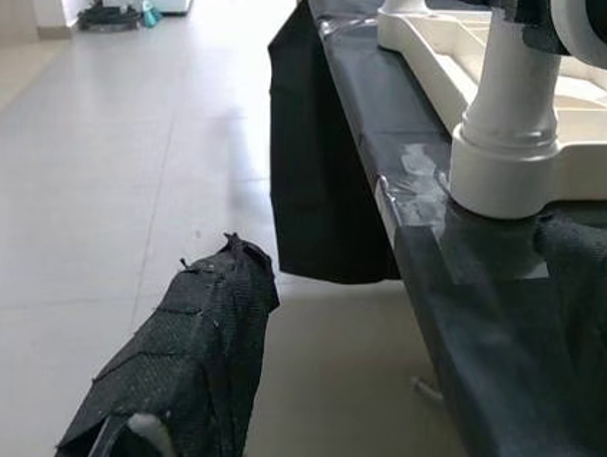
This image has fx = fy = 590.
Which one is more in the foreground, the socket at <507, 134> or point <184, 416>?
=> point <184, 416>
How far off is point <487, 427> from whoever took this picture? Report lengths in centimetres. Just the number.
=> 17.9
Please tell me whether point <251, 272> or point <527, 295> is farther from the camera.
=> point <527, 295>
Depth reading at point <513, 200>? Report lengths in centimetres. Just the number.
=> 26.8
